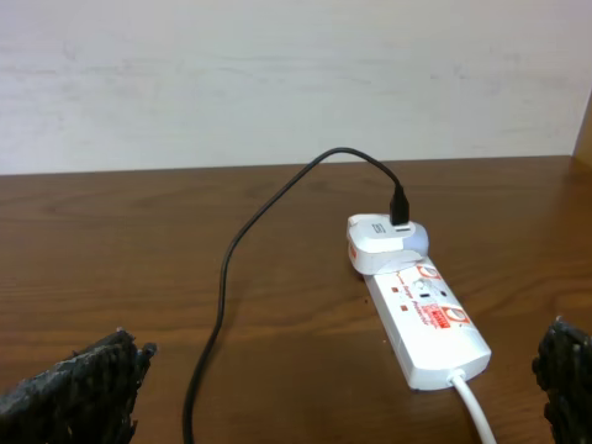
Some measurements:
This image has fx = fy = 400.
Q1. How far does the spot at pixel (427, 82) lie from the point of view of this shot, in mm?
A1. 578

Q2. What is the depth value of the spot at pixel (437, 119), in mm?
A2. 608

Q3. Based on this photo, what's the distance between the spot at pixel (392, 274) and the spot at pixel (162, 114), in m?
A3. 0.401

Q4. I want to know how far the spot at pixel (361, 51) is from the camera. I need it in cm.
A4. 54.7

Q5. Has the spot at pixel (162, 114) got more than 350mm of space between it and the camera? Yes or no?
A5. Yes

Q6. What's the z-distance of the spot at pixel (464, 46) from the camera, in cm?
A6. 55.5

